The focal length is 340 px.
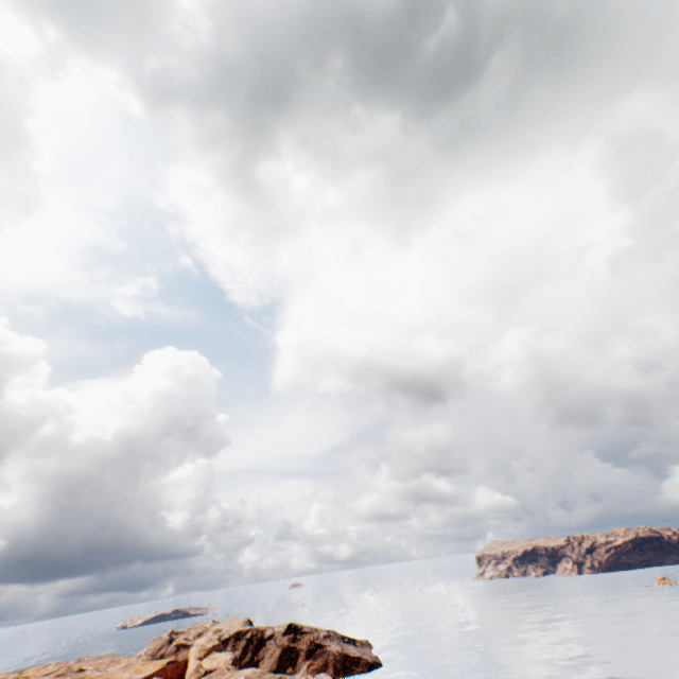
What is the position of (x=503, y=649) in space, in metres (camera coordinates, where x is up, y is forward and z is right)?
(-68.15, 74.56, 36.00)

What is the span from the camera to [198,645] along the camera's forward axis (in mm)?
70250

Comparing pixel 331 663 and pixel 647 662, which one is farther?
pixel 331 663

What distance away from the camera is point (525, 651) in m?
71.5

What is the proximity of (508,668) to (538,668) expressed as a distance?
521 centimetres

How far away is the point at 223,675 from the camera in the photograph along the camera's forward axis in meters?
55.0

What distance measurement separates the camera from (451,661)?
71.9m

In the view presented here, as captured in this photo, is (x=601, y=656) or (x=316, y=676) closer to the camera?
(x=316, y=676)

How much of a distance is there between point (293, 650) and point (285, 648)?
1.73 metres

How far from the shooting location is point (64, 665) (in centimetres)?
6334

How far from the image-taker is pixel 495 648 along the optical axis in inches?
2982

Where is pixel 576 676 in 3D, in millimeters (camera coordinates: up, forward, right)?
(-57113, 57562, 40204)

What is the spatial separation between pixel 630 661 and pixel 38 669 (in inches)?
4215

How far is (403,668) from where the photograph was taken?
235 ft

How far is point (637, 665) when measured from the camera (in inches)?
2299

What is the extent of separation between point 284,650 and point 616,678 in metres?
62.4

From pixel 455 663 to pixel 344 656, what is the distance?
76.9ft

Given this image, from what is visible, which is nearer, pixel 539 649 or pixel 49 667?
pixel 49 667

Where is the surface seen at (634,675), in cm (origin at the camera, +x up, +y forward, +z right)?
(-5455, 5516, 4800)

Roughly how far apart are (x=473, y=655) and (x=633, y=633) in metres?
34.7

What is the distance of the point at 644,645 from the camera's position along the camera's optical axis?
66312mm

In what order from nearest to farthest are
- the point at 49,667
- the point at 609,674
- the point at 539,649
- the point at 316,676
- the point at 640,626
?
the point at 316,676, the point at 609,674, the point at 49,667, the point at 539,649, the point at 640,626

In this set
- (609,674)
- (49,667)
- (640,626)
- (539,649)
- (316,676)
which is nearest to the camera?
(316,676)
